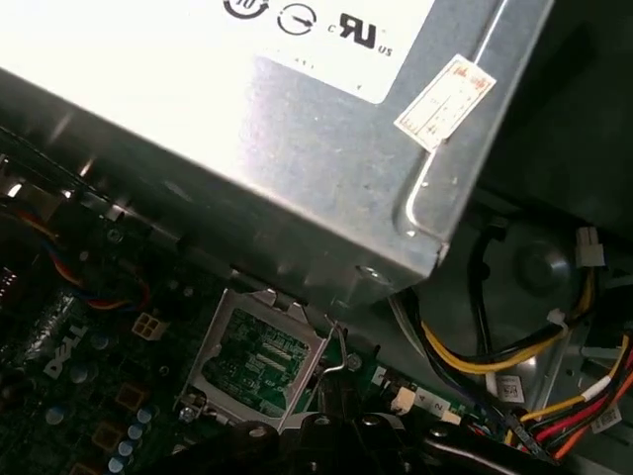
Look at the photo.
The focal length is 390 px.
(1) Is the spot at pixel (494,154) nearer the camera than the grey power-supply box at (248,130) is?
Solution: no
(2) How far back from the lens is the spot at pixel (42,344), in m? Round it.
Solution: The camera is 0.18 m from the spot at pixel (42,344).
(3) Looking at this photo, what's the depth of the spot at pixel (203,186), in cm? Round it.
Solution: 6 cm.
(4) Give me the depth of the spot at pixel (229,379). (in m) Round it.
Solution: Roughly 0.18 m from the viewpoint.
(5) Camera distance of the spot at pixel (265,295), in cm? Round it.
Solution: 18 cm from the camera.
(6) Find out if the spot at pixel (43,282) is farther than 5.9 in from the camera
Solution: yes
